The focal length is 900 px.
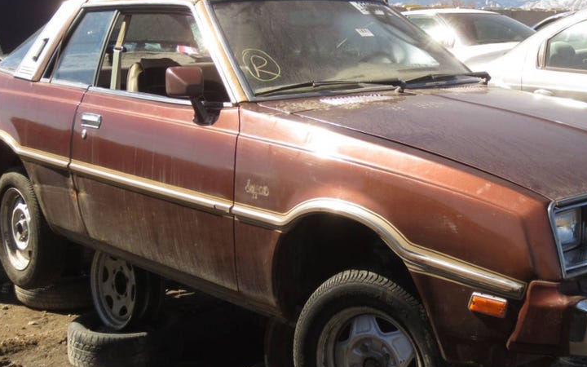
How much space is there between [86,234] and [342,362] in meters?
1.77

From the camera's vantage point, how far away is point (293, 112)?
11.5 ft

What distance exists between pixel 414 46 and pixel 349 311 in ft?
5.94

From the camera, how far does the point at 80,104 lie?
4.50 meters

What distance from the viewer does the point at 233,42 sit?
12.9 ft

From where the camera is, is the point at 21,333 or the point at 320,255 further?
the point at 21,333

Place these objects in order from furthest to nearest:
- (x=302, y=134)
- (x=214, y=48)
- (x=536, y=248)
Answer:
(x=214, y=48), (x=302, y=134), (x=536, y=248)

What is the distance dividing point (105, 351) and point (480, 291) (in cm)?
216

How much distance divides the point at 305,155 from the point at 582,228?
1.01m

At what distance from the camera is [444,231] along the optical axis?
285 cm

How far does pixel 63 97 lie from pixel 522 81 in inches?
135

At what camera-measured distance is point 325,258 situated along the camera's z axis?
349cm

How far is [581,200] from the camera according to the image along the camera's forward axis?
282 centimetres

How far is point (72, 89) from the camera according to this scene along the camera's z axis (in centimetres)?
467

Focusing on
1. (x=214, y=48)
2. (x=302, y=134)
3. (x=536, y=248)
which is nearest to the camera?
(x=536, y=248)

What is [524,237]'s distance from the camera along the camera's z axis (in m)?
2.69

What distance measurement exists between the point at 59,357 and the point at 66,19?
1.83 m

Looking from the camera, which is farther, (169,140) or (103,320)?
(103,320)

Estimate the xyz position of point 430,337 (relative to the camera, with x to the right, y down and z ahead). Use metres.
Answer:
(0.45, 0.50, 2.93)

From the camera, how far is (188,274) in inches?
152

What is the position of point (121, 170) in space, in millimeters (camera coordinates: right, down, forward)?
(-775, -58, 4114)

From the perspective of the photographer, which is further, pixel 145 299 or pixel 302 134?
pixel 145 299

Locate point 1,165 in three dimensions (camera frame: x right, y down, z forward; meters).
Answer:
(-1.74, -0.11, 5.45)
